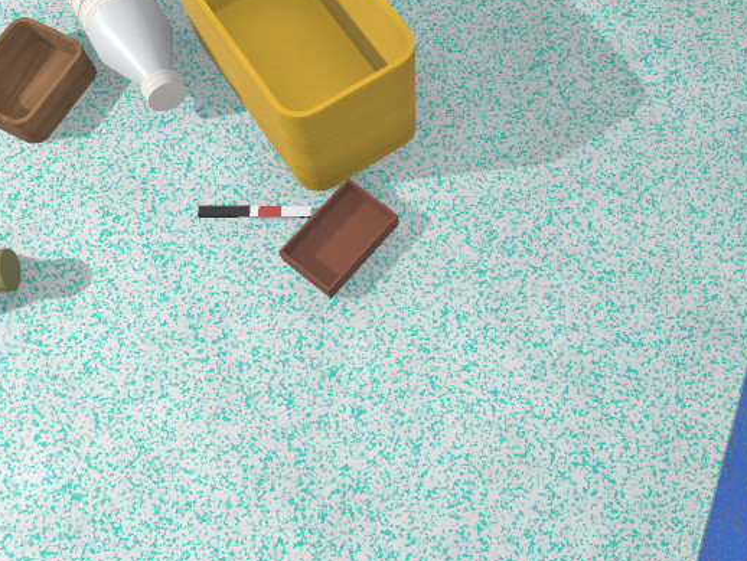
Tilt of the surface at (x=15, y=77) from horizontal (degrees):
1°
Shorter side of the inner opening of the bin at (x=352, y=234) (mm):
44 mm
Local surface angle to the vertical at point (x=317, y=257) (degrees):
90°
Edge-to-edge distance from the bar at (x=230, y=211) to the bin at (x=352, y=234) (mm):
6 mm
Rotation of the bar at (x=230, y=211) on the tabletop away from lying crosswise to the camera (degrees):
2°
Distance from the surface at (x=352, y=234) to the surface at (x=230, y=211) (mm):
93 mm
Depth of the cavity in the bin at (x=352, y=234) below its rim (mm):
14 mm
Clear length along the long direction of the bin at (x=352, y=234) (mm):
72 mm
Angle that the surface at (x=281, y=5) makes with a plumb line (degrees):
90°
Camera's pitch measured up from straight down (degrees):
21°
